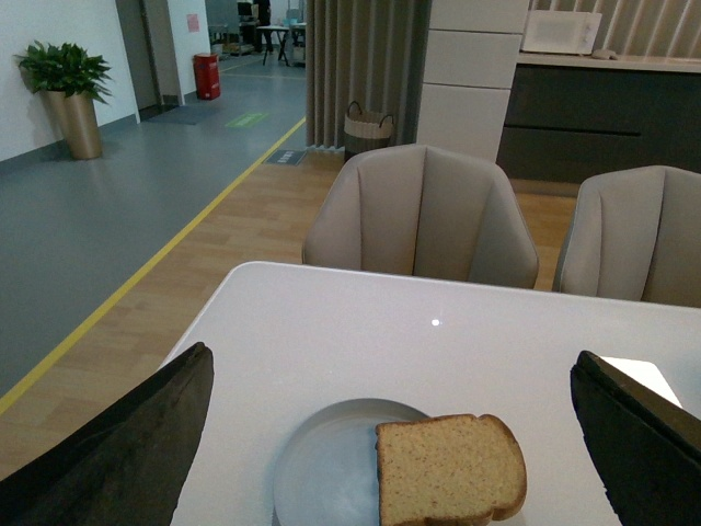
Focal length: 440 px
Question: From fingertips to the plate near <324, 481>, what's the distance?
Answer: 0.393 m

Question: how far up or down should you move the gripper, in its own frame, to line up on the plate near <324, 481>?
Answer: 0.339 m down

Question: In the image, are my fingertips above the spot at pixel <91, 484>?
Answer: yes

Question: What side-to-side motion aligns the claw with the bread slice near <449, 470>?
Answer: 0.087 m right

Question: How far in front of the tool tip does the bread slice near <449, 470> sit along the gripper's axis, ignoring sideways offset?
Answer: 0.185 m

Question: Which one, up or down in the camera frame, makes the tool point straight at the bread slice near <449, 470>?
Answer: down

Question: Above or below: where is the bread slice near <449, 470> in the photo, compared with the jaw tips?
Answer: below

